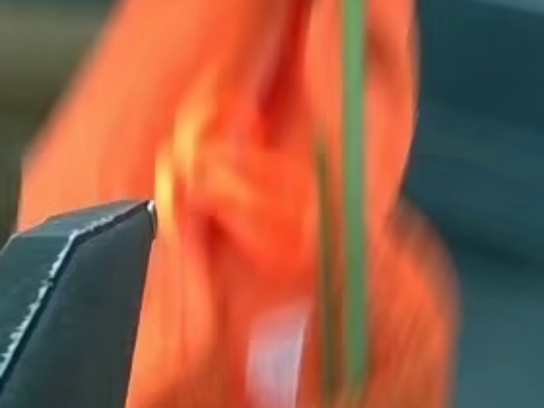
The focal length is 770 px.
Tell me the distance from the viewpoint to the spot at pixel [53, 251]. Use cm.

The camera is 7.6 cm from the spot at pixel [53, 251].

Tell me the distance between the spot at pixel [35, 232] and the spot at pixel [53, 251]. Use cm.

Somewhere around 0.9 cm.

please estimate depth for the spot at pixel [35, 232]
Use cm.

Roughly 8.4 cm.

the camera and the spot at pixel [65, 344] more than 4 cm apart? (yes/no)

yes

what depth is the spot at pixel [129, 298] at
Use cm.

That's 9.3 cm.

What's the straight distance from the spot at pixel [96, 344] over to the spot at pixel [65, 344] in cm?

Roughly 0.8 cm.

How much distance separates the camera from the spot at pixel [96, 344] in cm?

Somewhere near 8.0 cm.

